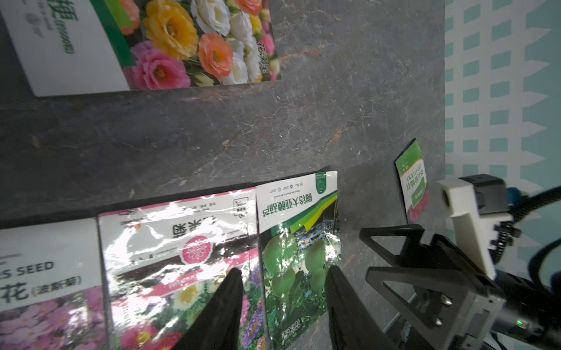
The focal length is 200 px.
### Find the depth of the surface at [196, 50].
roughly 16.1 cm

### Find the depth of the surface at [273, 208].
roughly 20.7 cm

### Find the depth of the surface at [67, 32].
roughly 11.8 cm

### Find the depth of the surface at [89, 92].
roughly 12.5 cm

